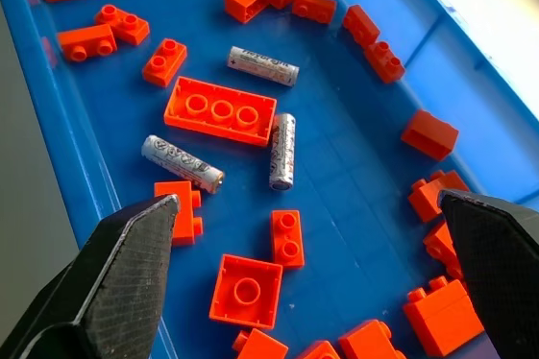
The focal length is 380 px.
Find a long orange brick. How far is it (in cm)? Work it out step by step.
Position in the image: (218, 110)
Edges: (169, 99), (272, 124)
Size in pixels = √((272 − 169)² + (124 − 99)²) = 106 px
Actual size ≈ 5.7 cm
Distance = focal length × actual size ÷ size in pixels = 380 × 5.7 ÷ 106 = 20.4 cm
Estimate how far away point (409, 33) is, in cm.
24.2
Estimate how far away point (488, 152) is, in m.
0.22
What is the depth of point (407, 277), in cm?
19.7
